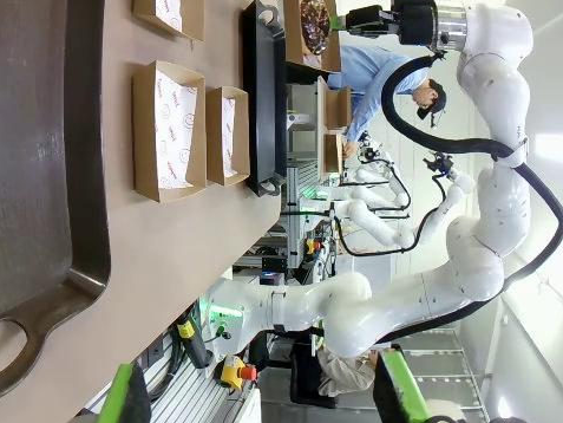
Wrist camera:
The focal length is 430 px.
Estimate how far the spot at pixel (115, 190) lies from the spot at pixel (418, 422) in the physical scene. Measure in centimeters. Reply in plain English.
Best guess: 36.2 centimeters.

The spot at pixel (489, 382) nearer to the lens than the spot at pixel (418, 422)?
No.

Where along the depth axis is the spot at pixel (141, 90), counting from the camera in centimeters? Reply in plain English.
Close to 41.1 centimeters.

The spot at pixel (77, 47) and the spot at pixel (393, 306): distance in centimeters? Reply in plain English.
It's about 80.0 centimeters.

Tell which is farther away: the spot at pixel (77, 47) or the spot at pixel (393, 306). Reply in plain English.
The spot at pixel (393, 306) is more distant.

